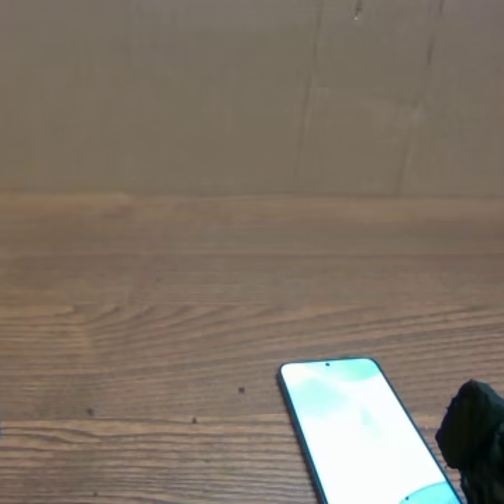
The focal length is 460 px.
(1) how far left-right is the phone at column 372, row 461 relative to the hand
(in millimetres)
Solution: Right: 101 millimetres
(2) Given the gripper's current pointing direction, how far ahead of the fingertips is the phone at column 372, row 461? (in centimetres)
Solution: 11.6 centimetres
